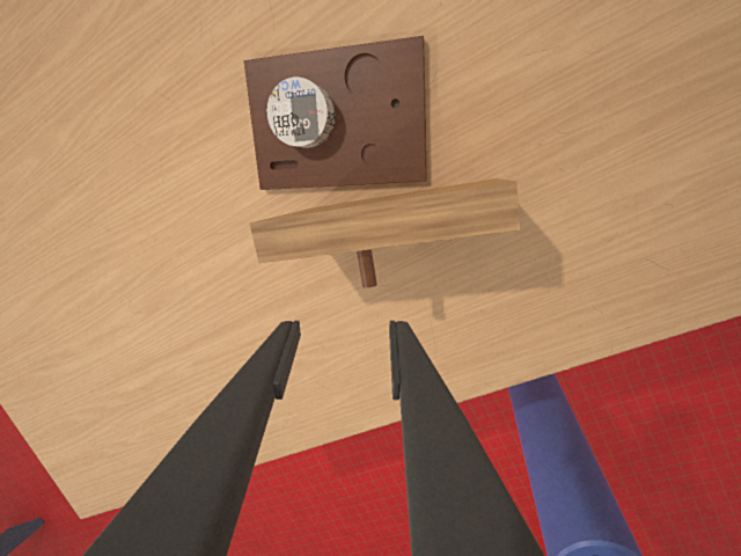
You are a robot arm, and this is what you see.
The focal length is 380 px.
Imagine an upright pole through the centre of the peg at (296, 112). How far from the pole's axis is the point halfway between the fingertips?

5.4 inches

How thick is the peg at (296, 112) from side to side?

2.1 inches

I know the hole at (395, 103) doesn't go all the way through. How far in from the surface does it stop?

0.2 inches

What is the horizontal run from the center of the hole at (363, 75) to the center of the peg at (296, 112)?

2.3 inches

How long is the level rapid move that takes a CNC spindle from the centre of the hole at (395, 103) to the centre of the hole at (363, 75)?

1.4 inches

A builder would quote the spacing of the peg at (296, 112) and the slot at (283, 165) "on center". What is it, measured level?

1.9 inches

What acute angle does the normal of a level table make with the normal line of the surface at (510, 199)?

0°

